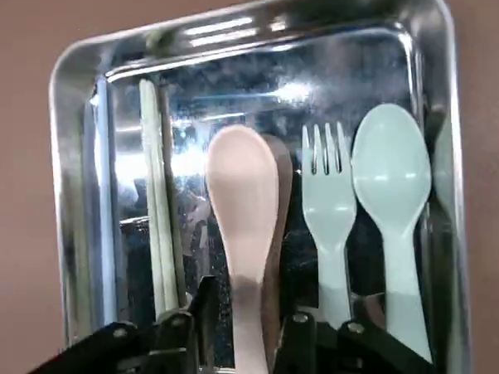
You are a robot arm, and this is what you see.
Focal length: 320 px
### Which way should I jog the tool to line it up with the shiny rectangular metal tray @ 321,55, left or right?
Right!

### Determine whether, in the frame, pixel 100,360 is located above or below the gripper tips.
Pixel 100,360 appears below the gripper tips in the frame.

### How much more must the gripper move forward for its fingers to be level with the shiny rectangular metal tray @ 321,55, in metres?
Close to 0.014 metres.

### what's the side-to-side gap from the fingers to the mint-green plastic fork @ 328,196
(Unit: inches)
Roughly 1.5 inches right for the mint-green plastic fork @ 328,196.

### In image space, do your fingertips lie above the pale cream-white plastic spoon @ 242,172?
No.

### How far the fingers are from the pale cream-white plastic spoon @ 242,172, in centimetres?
Looks like 6.0 centimetres.

